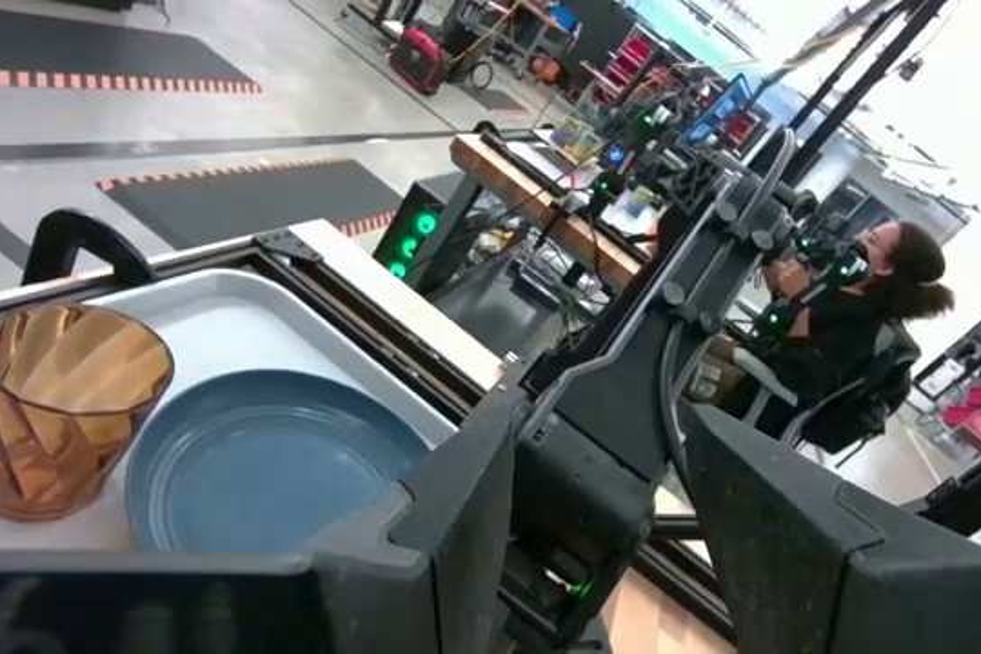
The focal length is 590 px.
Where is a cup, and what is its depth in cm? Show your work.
Position in the image: (75, 364)
Edges: (73, 306), (73, 511)
Size in the image = 511 - 306 = 205 px
Real size: about 12.8 cm
Depth = focal length * real size / size in the image = 590 * 12.8 / 205 = 36.8 cm
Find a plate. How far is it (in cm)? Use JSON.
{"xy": [273, 447], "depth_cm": 49.2}
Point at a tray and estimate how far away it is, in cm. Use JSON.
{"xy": [233, 324], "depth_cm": 57.9}
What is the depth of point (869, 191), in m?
4.642
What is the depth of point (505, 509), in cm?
9.5
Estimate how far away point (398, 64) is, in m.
4.803
